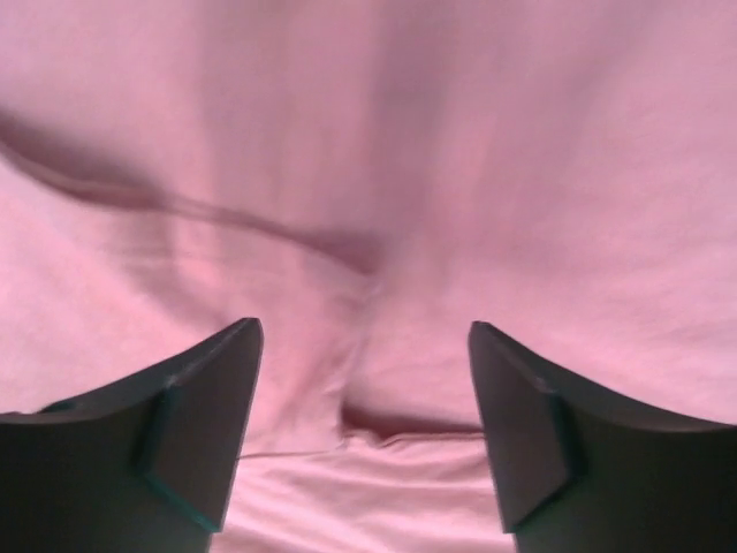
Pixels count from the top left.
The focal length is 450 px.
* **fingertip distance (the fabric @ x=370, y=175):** 5.6 cm
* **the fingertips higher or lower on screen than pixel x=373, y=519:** higher
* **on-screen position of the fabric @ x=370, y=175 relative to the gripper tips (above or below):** above
